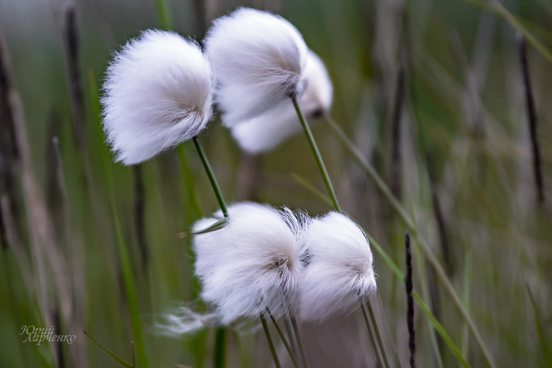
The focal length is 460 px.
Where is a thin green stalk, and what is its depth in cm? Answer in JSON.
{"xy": [317, 154], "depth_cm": 15.3}
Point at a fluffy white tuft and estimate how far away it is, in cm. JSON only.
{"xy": [155, 94], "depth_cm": 14.1}
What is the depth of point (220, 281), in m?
0.14
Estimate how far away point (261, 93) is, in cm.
15.6
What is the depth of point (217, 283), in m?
0.14
